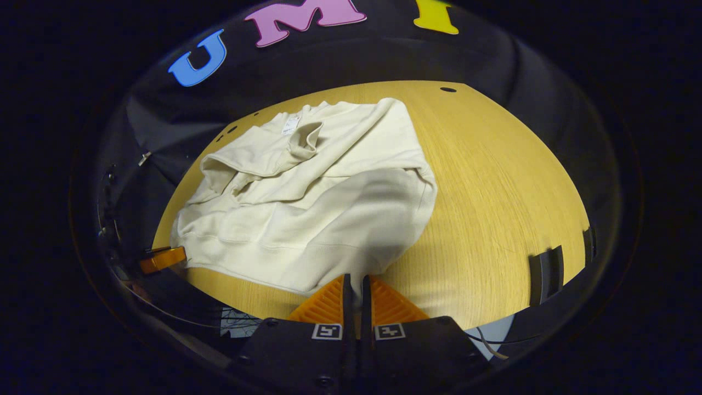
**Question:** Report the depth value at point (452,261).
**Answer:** Approximately 14.0 cm.

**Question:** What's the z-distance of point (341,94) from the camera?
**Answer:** Looks like 48.3 cm.

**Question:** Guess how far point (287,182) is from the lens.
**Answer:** I'd estimate 23.3 cm.

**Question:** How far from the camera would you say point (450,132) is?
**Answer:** It's roughly 25.4 cm from the lens.

